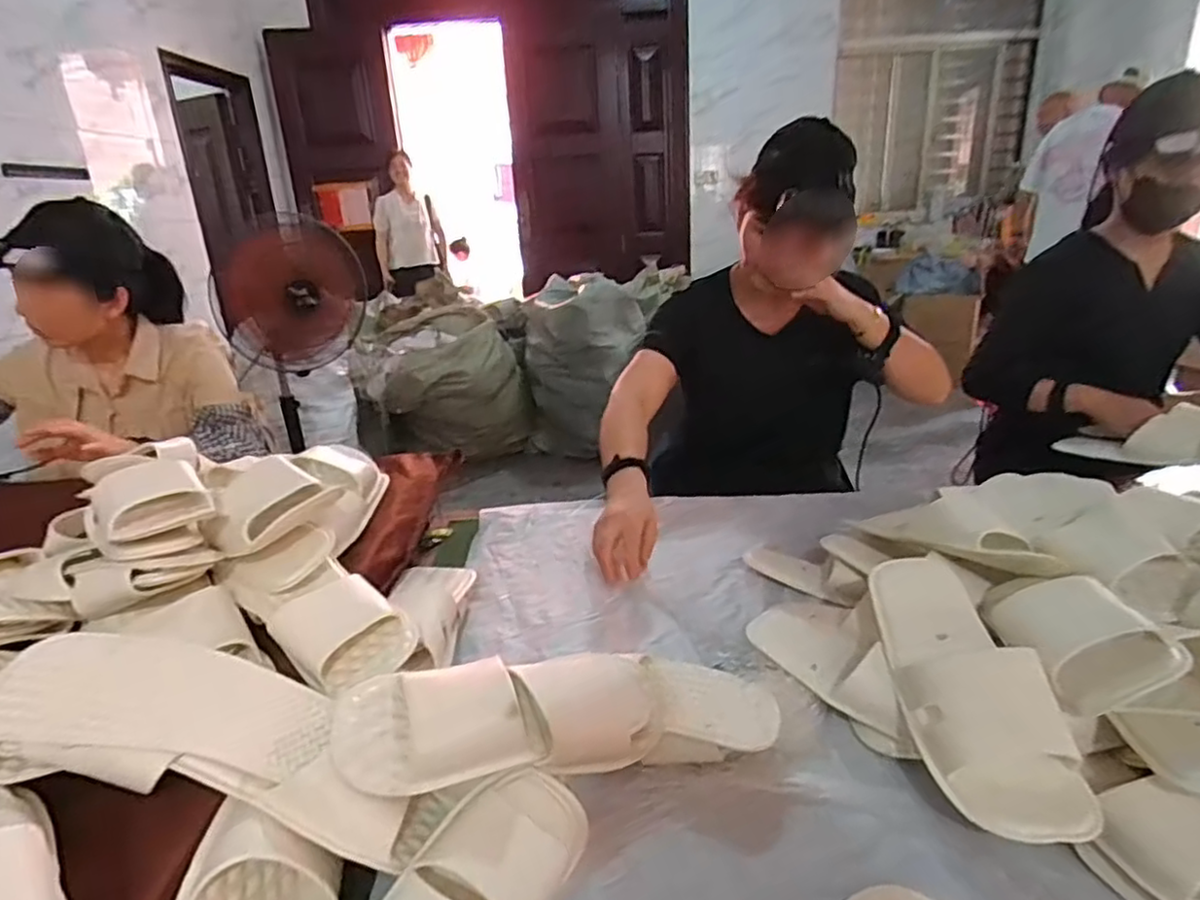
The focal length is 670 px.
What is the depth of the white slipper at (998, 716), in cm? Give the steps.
Edge pixels: (918, 557), (1037, 843)
True size across the view ≈ 28.1 cm
Size in the image = √((1037 − 918)² + (843 − 557)²) = 310 px
Distance from the camera = focal length × true size ÷ size in the image = 670 × 28.1 ÷ 310 = 60.7 cm
